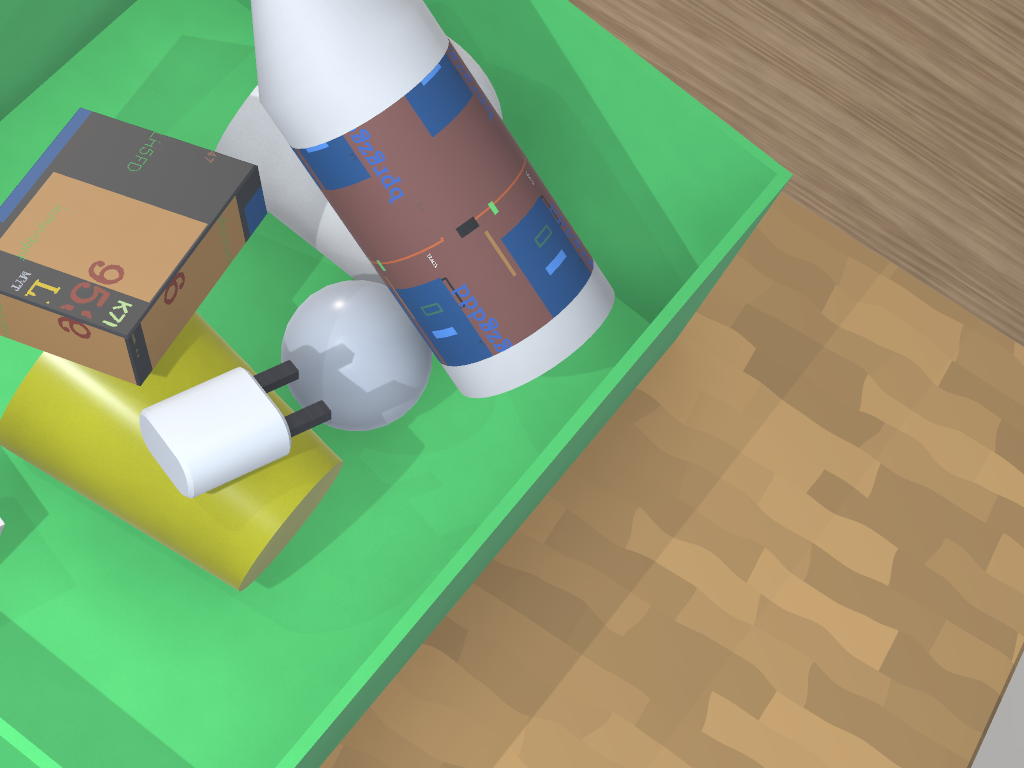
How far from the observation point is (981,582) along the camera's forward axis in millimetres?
1227

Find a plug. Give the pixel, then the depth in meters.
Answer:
(225, 428), 1.028 meters

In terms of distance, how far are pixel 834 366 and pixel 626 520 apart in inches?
5.10

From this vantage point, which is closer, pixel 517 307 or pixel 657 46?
pixel 517 307

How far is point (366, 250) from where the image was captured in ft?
3.583

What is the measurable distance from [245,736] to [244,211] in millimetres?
187

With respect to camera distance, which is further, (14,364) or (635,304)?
(635,304)

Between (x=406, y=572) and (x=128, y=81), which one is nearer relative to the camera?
(x=406, y=572)

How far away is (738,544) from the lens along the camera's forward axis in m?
1.197

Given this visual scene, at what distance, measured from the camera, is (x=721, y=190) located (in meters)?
1.163

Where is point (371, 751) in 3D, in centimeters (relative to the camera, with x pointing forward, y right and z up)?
(109.8, -5.1, -13.2)

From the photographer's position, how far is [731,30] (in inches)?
101.75

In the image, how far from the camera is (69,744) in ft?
3.472

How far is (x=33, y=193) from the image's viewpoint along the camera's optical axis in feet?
3.450

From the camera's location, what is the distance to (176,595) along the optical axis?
1.101m

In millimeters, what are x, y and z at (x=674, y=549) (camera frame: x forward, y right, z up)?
(1186, 63, -64)

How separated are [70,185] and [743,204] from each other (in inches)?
10.39

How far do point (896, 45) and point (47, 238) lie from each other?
1693 millimetres
